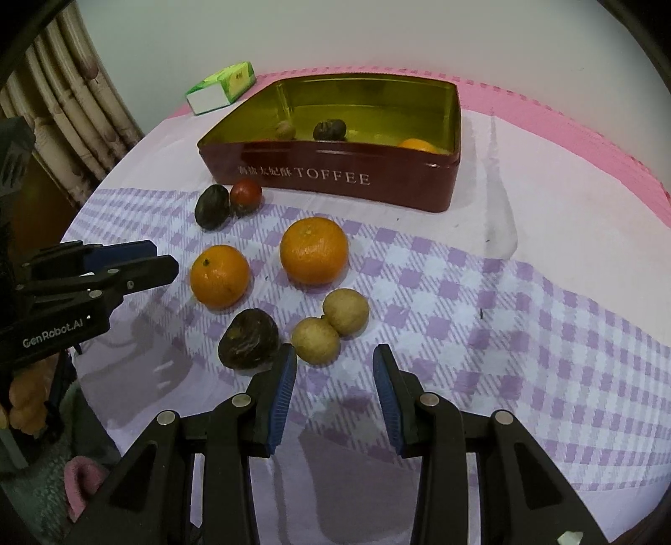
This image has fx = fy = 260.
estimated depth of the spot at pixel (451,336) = 5 inches
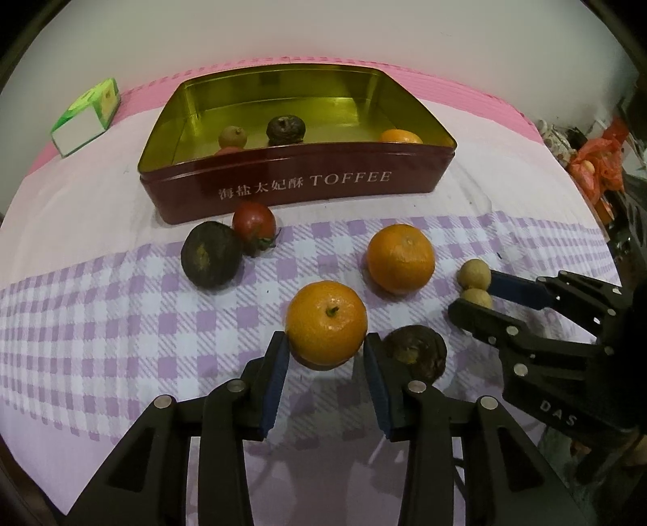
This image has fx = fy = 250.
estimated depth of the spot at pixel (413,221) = 7 inches
